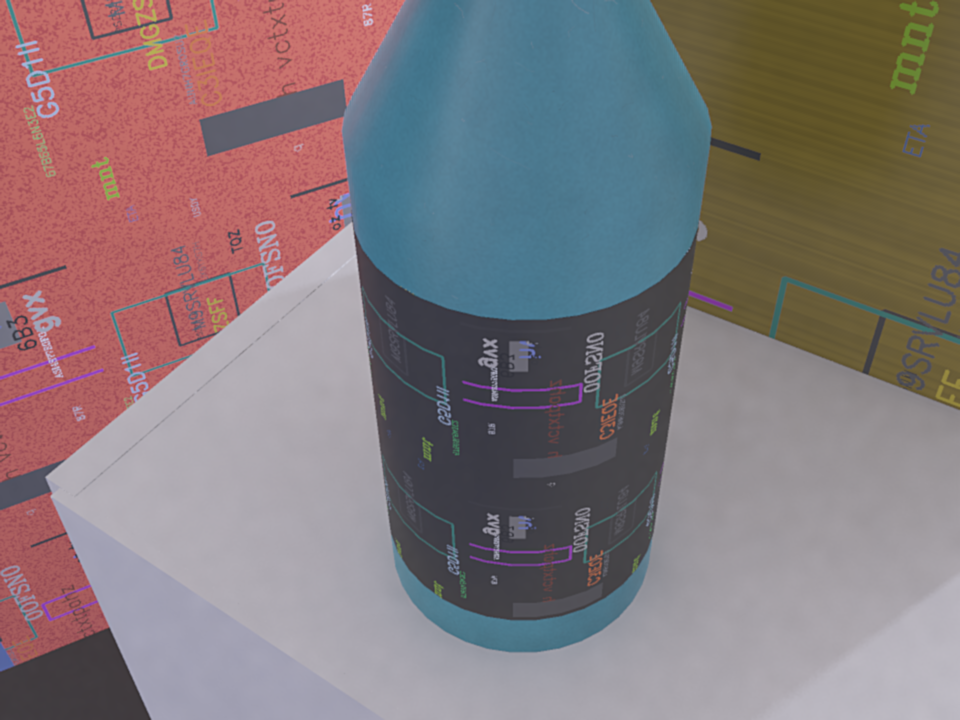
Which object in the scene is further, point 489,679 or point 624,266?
point 489,679

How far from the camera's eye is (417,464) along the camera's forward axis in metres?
0.255

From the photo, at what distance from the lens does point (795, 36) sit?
299mm

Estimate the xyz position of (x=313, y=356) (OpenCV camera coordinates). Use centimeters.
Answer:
(-5.2, -0.1, 36.7)

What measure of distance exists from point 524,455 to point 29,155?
0.648 metres

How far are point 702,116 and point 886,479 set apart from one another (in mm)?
156

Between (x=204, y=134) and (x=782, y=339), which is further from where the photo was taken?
(x=204, y=134)

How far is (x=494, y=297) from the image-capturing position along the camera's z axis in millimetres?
209

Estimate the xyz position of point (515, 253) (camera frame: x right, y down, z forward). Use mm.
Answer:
(6, -18, 201)

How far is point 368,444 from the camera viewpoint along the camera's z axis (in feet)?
1.122

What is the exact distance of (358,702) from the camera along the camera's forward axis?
0.286 meters

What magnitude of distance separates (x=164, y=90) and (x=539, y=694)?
24.49 inches

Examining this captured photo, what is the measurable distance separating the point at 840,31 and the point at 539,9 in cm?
13.3

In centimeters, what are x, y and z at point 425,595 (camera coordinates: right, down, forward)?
(-1.4, 5.8, 29.4)

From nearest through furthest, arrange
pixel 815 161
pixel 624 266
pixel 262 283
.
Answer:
pixel 624 266, pixel 815 161, pixel 262 283

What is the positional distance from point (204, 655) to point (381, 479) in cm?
7.2

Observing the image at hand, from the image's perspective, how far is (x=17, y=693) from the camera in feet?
2.512

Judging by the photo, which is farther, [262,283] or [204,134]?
[262,283]

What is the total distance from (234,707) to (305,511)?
0.071m

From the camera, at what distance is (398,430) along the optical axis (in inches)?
9.99

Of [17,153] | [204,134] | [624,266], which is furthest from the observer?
[204,134]

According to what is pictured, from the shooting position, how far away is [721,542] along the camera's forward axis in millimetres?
316

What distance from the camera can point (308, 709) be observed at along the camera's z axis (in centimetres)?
31.2
